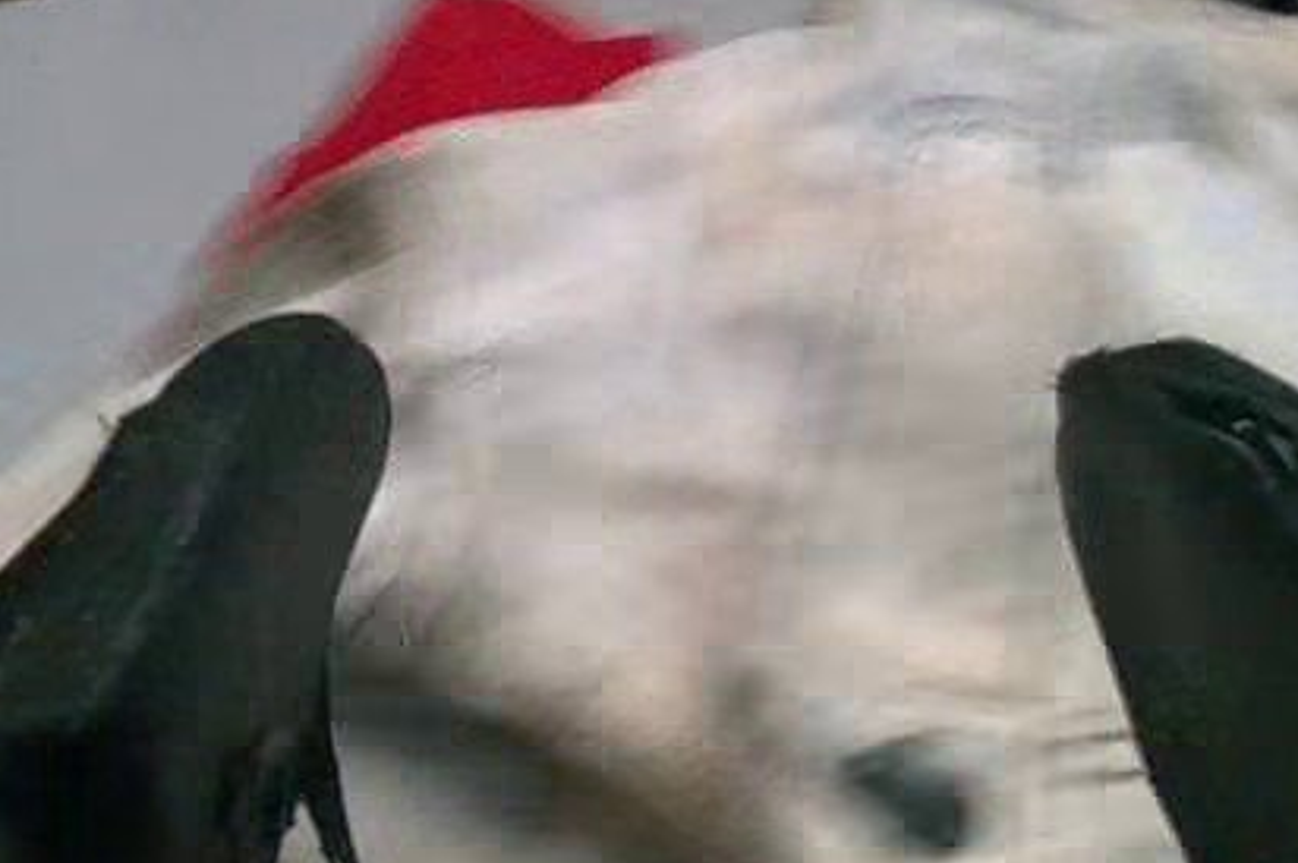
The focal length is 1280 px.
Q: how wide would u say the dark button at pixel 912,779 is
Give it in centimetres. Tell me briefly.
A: That'd be about 1.1 cm.
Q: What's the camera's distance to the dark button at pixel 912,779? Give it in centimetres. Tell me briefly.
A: Looks like 15.8 cm.
